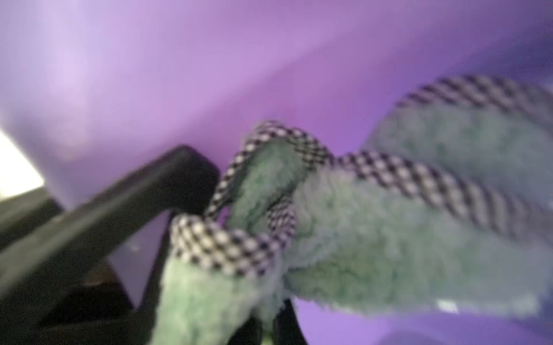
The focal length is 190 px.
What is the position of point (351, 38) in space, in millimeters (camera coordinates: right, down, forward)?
(28, -41, 65)

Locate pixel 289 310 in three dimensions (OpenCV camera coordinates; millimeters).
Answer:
(7, 47, 69)

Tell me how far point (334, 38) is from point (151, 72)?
0.062 meters

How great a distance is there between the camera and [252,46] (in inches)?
2.55

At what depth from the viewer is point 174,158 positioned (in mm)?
66

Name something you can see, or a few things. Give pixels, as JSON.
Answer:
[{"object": "cloth", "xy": [359, 239]}]

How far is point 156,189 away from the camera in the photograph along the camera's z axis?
0.214 feet

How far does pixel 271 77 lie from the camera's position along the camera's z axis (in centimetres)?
6.8

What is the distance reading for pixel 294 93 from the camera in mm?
70

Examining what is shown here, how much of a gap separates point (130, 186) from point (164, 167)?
0.44 inches

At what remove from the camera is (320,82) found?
0.069 m

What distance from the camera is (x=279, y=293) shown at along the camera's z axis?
0.233 ft

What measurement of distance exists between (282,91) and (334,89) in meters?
0.019

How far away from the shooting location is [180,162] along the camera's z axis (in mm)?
67
